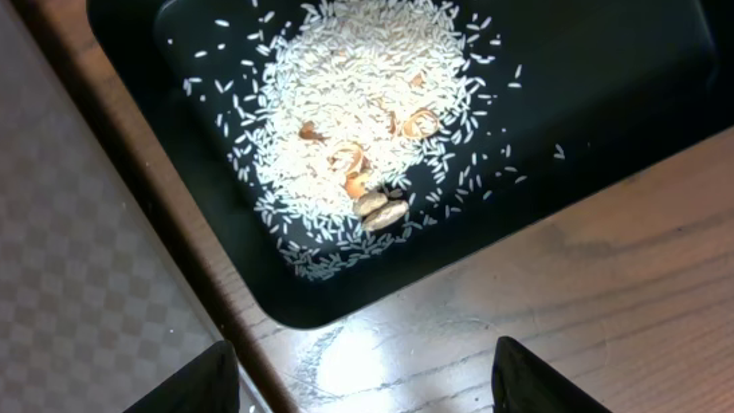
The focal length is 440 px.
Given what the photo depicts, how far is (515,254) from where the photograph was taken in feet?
0.814

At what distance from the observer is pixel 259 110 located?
0.228 meters

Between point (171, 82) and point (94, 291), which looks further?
point (94, 291)

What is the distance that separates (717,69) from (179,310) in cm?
31.6

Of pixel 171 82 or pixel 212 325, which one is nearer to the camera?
pixel 171 82

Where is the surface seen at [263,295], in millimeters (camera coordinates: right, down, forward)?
(-51, 44, 211)

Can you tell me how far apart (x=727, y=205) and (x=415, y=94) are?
18.6 cm

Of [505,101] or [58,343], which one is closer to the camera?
[505,101]

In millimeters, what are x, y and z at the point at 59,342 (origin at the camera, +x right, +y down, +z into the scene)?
(-184, 82, 253)

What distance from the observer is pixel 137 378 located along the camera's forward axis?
258 millimetres

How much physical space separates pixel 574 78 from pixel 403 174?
0.100 m

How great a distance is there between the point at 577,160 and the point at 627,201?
0.132ft

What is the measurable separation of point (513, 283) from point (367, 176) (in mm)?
106

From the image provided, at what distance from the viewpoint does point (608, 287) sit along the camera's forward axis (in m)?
0.253

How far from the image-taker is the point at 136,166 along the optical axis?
237 mm

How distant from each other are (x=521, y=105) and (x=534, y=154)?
27 mm

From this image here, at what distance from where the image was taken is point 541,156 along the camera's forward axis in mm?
234

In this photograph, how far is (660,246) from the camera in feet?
0.815

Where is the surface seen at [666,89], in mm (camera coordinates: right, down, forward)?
(154, -61, 228)

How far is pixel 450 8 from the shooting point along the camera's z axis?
8.62 inches

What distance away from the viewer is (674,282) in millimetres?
253
